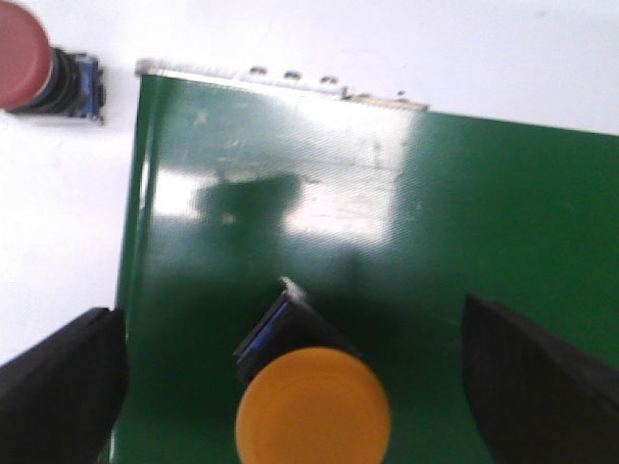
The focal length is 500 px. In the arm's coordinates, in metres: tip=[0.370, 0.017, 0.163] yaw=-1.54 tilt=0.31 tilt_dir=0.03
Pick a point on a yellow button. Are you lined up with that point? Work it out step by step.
Yellow button: pixel (314, 413)
Where the gripper would land: (291, 367)
Gap right in the picture ≈ 0.006 m
Gap up in the picture ≈ -0.009 m
Picture right, in the arm's axes = (cos(yaw), sin(yaw)) = (cos(-1.54), sin(-1.54)) = (0.031, -1.000)
Picture up, in the arm's axes = (-sin(yaw), cos(yaw)) = (1.000, 0.031)
Move = gap right * picture right + gap up * picture up = 0.006 * (0.031, -1.000) + (-0.009) * (1.000, 0.031) = (-0.009, -0.006) m
Target = tip + move = (0.370, 0.017) + (-0.009, -0.006) = (0.361, 0.011) m
Length of the move = sqrt((-0.009)^2 + (-0.006)^2) = 0.011 m
Lined up (within 0.02 m)? 0.011 < 0.02, so yes
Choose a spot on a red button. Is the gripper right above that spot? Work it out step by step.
Red button: pixel (7, 45)
Where the gripper would land: (291, 367)
Gap right in the picture ≈ -0.101 m
Gap up in the picture ≈ 0.089 m
Picture right, in the arm's axes = (cos(yaw), sin(yaw)) = (cos(-1.54), sin(-1.54)) = (0.031, -1.000)
Picture up, in the arm's axes = (-sin(yaw), cos(yaw)) = (1.000, 0.031)
Move = gap right * picture right + gap up * picture up = -0.101 * (0.031, -1.000) + 0.089 * (1.000, 0.031) = (0.086, 0.104) m
Target = tip + move = (0.370, 0.017) + (0.086, 0.104) = (0.456, 0.121) m
Length of the move = sqrt(0.086^2 + 0.104^2) = 0.135 m
Lined up (within 0.02 m)? 0.135 >= 0.02, so no
